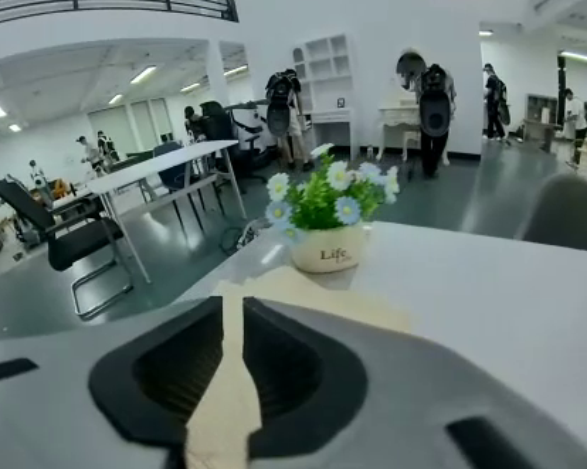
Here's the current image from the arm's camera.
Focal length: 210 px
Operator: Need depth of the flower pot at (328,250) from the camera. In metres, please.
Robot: 0.341 m
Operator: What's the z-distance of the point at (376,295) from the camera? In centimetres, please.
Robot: 32.6 cm
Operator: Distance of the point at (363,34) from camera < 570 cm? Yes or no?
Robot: yes
